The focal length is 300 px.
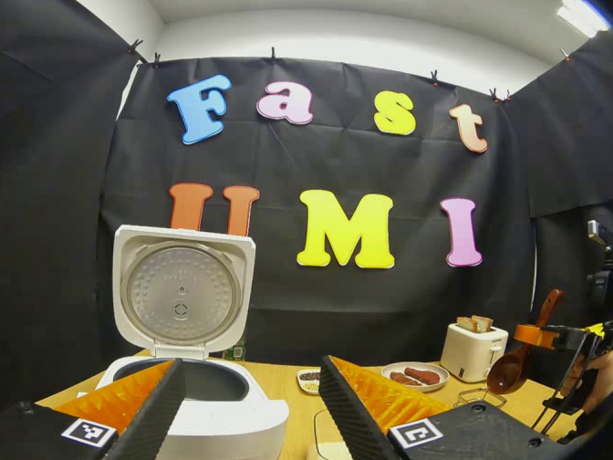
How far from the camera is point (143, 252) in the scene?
1.265ft

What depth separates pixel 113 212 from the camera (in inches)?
32.84

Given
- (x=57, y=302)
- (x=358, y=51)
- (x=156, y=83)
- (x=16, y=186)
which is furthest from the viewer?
(x=358, y=51)

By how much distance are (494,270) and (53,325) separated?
5.055 ft

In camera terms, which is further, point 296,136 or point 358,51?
point 358,51

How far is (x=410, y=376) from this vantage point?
0.647 metres

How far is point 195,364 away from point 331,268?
1.965ft

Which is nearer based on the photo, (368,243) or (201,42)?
(368,243)

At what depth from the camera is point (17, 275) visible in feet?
1.586

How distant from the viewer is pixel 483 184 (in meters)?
1.010

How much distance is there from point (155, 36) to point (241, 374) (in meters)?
2.091

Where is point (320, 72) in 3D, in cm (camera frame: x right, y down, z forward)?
(8.4, -74.8, 106.1)

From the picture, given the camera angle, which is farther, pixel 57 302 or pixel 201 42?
pixel 201 42

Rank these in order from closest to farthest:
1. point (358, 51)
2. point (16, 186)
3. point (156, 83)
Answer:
point (16, 186), point (156, 83), point (358, 51)

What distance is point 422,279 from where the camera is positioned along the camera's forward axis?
0.945 metres

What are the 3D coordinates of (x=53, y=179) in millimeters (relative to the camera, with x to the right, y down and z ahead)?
(-743, -181, 611)

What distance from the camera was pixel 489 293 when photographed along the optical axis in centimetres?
93.2

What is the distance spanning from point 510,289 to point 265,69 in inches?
54.96

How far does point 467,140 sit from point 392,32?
1.058m

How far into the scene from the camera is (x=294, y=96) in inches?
40.35

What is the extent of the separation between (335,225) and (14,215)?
997 mm

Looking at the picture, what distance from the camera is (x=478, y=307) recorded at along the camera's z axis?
927 millimetres

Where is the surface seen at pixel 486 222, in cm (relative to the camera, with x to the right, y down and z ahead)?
(73.0, -3.8, 100.9)
